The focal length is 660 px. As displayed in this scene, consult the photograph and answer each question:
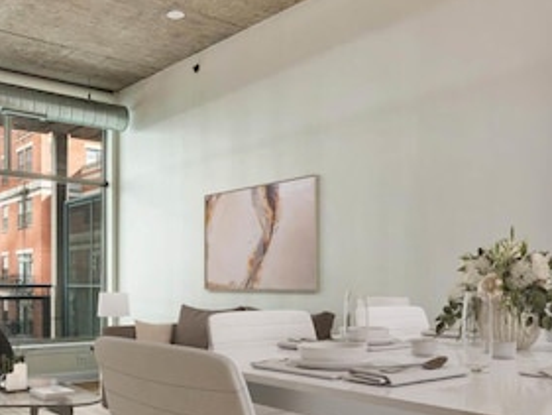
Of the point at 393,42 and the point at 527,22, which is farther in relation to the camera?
the point at 393,42

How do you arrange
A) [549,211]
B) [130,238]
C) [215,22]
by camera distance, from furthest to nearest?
[130,238], [215,22], [549,211]

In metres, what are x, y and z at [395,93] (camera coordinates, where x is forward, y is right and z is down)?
(4.44, 0.76, -0.71)

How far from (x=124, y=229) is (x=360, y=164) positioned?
336 cm

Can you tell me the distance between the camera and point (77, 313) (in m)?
7.03

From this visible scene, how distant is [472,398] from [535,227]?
2728mm

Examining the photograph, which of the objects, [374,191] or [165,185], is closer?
[374,191]

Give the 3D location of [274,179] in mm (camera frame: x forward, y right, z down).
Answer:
(5284, -28, -204)

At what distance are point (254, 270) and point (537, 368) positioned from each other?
12.7ft

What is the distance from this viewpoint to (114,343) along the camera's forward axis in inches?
40.4

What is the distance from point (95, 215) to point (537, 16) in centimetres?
498

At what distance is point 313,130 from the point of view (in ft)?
16.4

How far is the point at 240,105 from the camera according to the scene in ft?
18.7

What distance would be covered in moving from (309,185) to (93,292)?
10.9ft

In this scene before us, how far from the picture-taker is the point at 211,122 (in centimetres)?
599

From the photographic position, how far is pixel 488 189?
388 centimetres

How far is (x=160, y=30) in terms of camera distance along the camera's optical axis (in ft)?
18.7

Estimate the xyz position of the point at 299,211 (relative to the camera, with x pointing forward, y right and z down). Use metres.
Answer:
(5.02, 0.17, 0.04)

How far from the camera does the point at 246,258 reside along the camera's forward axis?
542 cm

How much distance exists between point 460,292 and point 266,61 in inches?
156

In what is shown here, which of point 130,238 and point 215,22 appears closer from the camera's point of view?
point 215,22

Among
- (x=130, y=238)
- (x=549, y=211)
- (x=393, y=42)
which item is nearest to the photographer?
(x=549, y=211)

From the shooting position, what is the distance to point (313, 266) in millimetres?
4861
